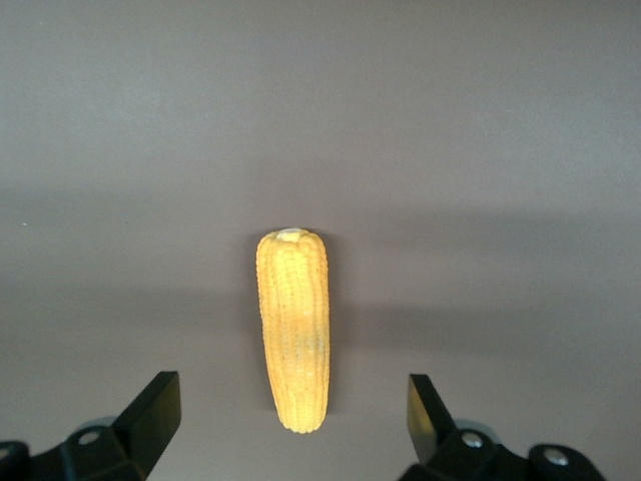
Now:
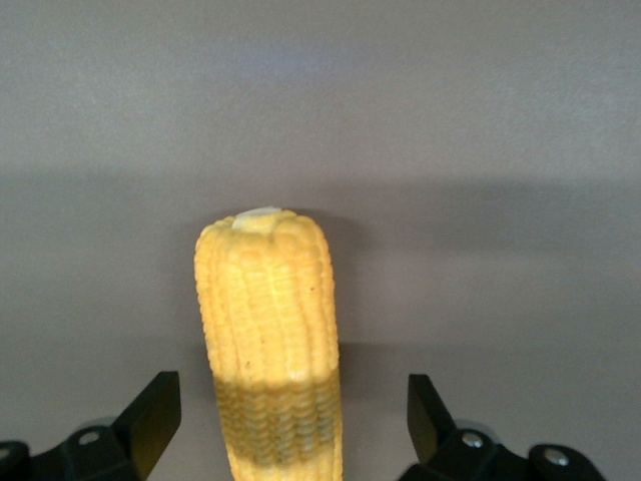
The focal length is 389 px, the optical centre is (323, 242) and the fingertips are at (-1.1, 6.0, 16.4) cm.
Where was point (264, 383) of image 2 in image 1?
[291, 316]
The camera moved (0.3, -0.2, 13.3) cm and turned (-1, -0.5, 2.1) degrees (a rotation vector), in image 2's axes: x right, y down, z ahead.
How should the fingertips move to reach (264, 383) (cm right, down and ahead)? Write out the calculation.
Same point in image 1: (291, 316)
Lens distortion: small
With the camera's turn undone = (291, 316) rotated by (1, 0.5, -2.1) degrees = (297, 310)
Parallax in y = 310 - 383 = -73 px
Pixels from centre = 310 - 242 = 68 px
Depth = (focal length * move down - pixels from centre * move ahead) / parallax = (389 * (-0.2) - 68 * 13.3) / (-73) = (-77.8 - 904.4) / (-73) = -982.2 / (-73) = 13.5 cm
Right of the camera = (x - centre x) * depth / focal length = (264 - 323) * 13.5 / 389 = -2.0 cm
Down from the camera = (y - centre y) * depth / focal length = (383 - 242) * 13.5 / 389 = 4.9 cm
From the fingertips = (right, down, depth) - fingertips = (-2.0, 4.9, 13.5) - (-1.1, 6.0, 16.4) = (-0.9, -1.1, -2.9) cm
Would the fingertips close on that exact spot? maybe
